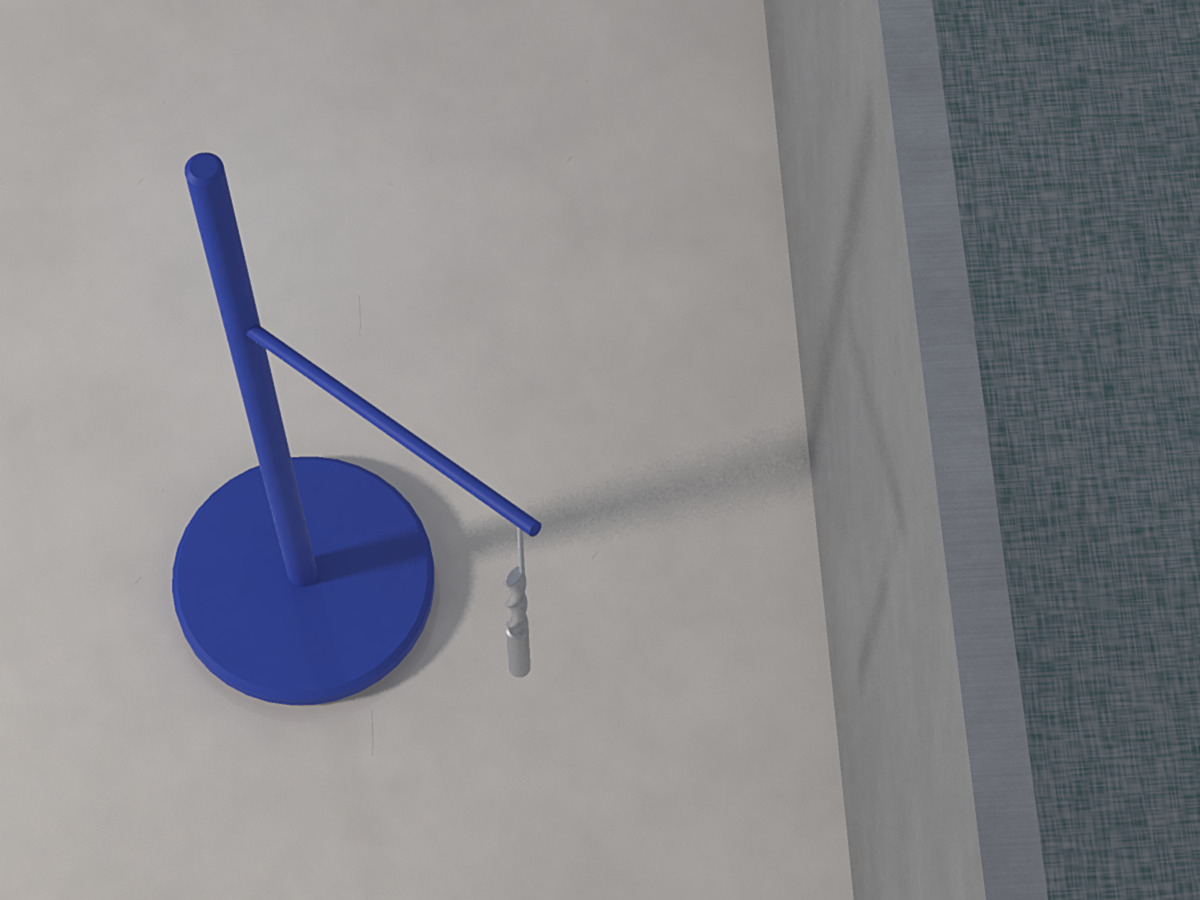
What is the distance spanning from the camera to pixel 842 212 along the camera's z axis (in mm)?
1195

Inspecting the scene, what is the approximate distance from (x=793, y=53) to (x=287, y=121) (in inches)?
10.84

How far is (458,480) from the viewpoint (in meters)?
1.026

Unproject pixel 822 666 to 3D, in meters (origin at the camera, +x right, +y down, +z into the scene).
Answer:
(0.105, 0.103, 1.338)

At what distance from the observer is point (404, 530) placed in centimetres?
135.0

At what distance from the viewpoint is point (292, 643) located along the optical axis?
4.350 feet

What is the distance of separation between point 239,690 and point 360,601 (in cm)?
7.0

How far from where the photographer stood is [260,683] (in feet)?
4.323

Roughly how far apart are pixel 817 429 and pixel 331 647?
251mm

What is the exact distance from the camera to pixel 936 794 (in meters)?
1.009

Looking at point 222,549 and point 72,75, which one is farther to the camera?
point 72,75

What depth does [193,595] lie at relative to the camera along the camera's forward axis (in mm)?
1336

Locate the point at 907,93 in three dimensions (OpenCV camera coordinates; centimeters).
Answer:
(11.3, -13.1, 103.5)

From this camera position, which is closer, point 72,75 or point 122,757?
point 122,757

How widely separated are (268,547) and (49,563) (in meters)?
0.107

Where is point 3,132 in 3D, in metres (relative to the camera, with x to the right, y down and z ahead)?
(-0.307, -0.164, 1.454)

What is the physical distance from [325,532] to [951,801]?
459 mm

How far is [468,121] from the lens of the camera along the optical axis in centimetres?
145.9

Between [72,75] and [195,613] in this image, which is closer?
[195,613]

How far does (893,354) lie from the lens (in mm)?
1060

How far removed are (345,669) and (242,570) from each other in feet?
0.233
